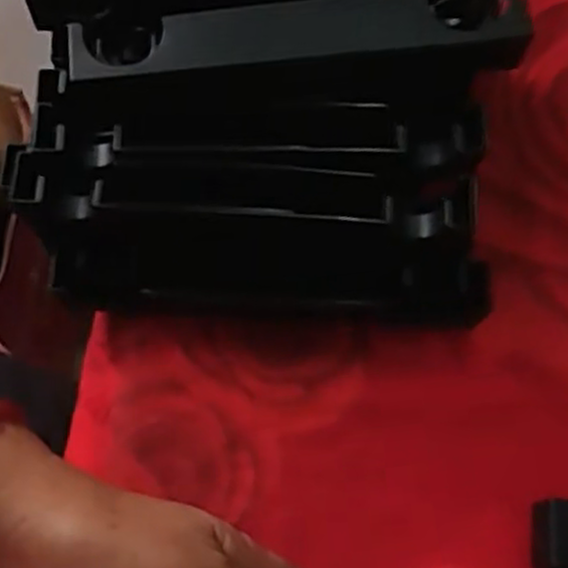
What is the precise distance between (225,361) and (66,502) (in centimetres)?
11.5

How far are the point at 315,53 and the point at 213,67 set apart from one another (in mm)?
44

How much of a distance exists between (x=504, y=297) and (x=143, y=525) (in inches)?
8.32

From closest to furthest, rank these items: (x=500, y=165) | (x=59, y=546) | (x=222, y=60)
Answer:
(x=59, y=546)
(x=222, y=60)
(x=500, y=165)

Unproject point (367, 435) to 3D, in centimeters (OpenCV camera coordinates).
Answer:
(3.8, 7.0, 35.5)

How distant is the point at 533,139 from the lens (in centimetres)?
41.9

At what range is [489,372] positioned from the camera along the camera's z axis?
1.219ft

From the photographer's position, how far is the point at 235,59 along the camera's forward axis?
34.1 cm

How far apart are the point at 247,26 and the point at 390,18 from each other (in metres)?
0.061

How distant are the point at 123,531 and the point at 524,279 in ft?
0.769

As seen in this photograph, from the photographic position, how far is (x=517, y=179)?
40.8 centimetres

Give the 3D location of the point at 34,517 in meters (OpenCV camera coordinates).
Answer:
(-0.088, 0.083, 0.267)

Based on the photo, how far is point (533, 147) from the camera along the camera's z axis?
0.416 metres

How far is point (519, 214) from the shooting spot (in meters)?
0.403

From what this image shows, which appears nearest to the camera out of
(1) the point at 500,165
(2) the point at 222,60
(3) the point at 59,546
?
(3) the point at 59,546

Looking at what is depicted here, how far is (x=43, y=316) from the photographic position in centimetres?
77.6

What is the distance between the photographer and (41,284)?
2.500ft

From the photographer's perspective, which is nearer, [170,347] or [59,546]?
[59,546]

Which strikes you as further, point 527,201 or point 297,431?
point 527,201

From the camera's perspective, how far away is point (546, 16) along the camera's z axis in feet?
1.519

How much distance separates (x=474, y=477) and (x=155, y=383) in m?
0.152

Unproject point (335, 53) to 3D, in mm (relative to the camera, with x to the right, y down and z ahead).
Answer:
(21, -98, 345)

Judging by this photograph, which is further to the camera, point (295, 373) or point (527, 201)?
point (527, 201)
